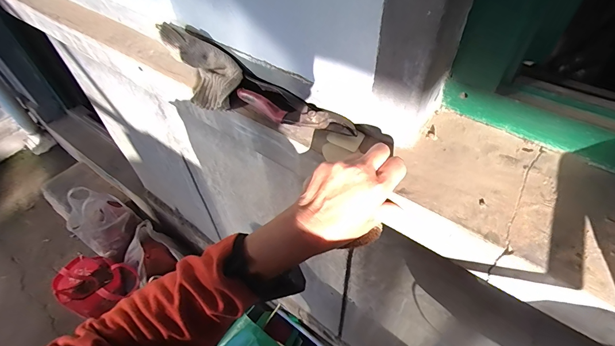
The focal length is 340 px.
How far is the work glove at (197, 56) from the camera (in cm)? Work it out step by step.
Endpoints: (157, 27), (243, 76)
Physical size ≈ 14.0 cm
Size in pixels = √((243 - 157)² + (76 - 27)²) = 99 px
Distance from the camera = focal length · physical size / size in pixels = 340 · 14.0 / 99 = 48.1 cm
